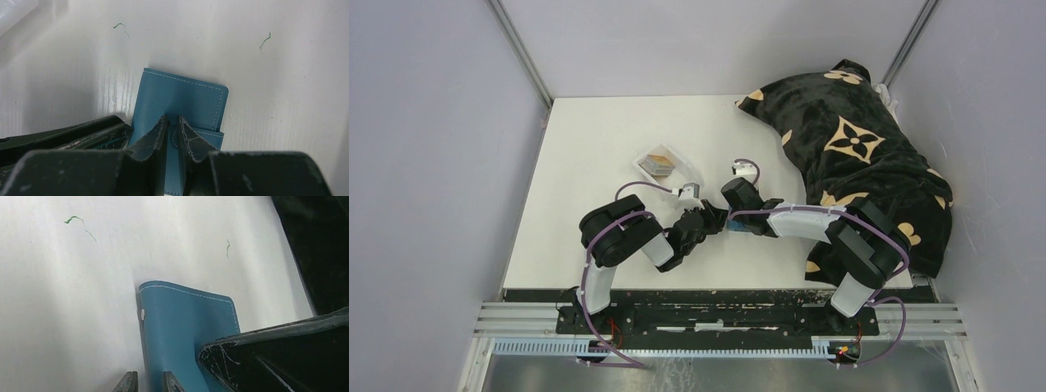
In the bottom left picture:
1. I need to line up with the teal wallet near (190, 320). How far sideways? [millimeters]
22 to the right
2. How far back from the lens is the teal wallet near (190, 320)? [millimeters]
175
